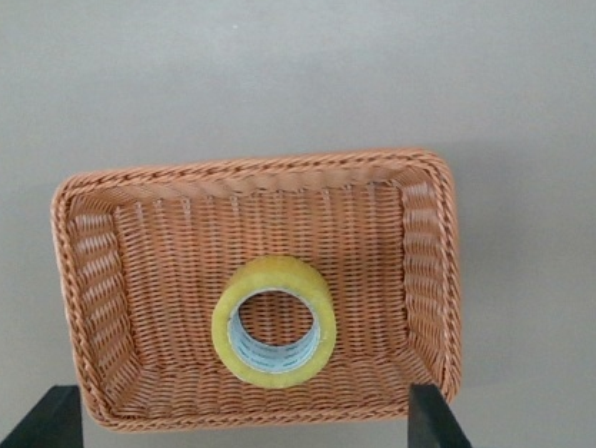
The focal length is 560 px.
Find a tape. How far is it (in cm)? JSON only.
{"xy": [259, 364], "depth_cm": 50.5}
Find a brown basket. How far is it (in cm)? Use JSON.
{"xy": [152, 239], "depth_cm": 53.4}
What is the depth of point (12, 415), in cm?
57.8
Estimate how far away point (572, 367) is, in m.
0.55
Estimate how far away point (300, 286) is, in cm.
48.3
